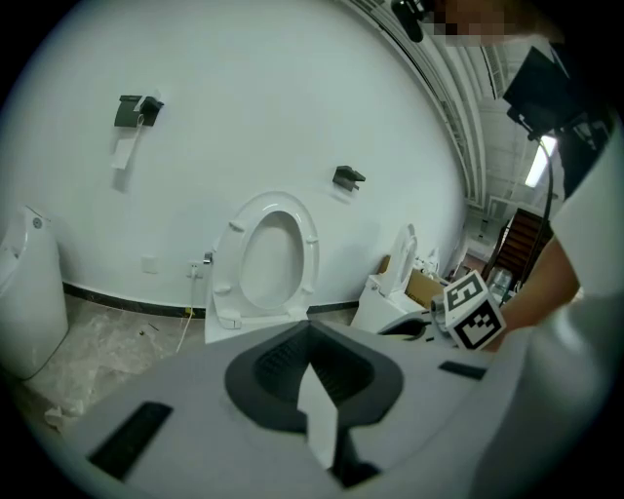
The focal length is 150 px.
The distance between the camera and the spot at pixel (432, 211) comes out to 1719 millimetres.
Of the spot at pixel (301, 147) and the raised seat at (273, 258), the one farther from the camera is the spot at pixel (301, 147).
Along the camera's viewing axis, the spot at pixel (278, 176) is 702 millimetres out.
